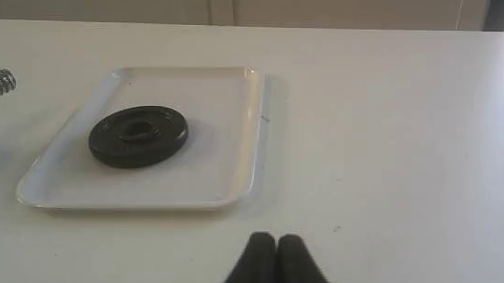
Quick check: is the white tray near 208,175 within 100 mm of the fingertips on the gripper, as the crow flies? Return a boolean.
False
Relative to the black disc, is the gripper on the right? Return a boolean.
True
If the gripper were moved 480 mm forward, would its fingertips stop short of the black disc? Return a boolean.
False
